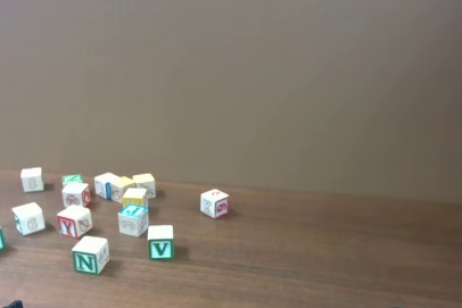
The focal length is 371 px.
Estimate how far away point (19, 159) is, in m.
0.687
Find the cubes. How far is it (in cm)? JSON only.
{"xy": [91, 256], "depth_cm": 40.5}
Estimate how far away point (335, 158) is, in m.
0.600
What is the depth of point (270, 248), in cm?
46.9
